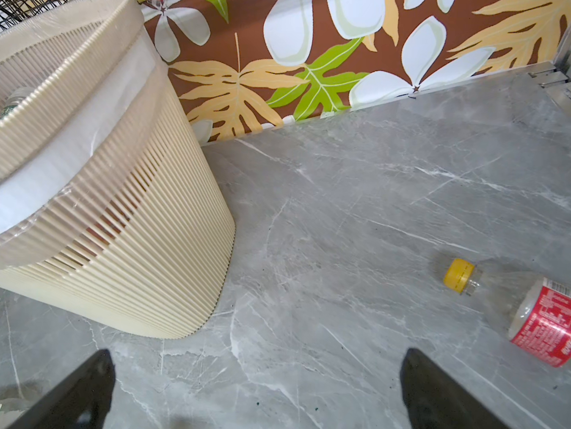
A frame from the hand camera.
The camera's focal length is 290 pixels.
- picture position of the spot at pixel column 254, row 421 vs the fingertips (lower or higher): lower
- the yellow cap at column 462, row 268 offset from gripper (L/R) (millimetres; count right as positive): 202
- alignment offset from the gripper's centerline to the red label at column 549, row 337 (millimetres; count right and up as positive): [231, -100]
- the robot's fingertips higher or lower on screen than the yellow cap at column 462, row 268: lower
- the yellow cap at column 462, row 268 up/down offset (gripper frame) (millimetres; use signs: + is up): -89
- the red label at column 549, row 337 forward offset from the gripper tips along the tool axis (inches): 3.8
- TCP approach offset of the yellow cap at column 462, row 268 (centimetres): 16.1
